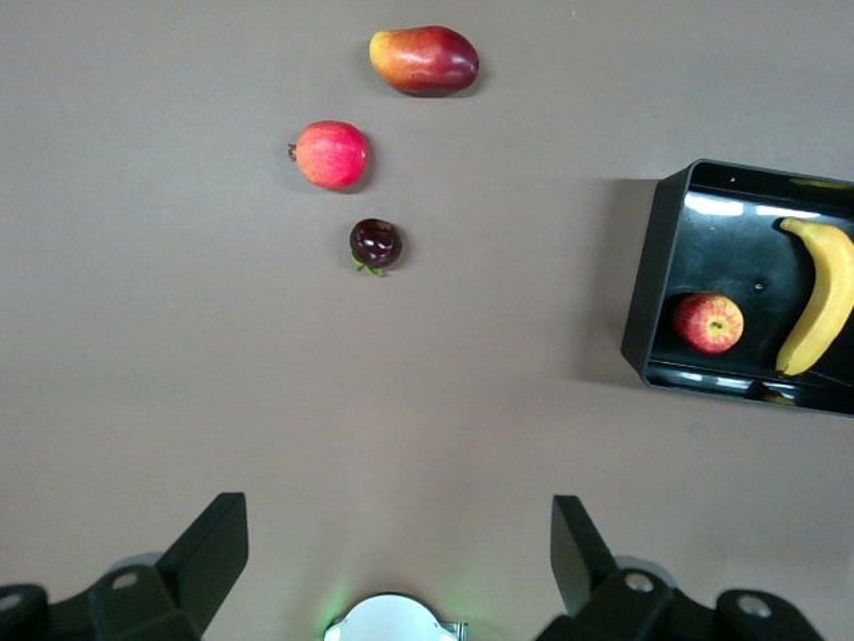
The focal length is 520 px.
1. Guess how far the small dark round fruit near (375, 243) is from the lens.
~58.7cm.
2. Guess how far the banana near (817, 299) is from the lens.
~60.9cm.
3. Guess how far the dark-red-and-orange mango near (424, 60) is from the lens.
~55.0cm.
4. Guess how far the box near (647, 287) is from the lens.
~58.8cm.
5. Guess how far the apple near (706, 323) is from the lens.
~58.1cm.
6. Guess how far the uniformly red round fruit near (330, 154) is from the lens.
~55.3cm.
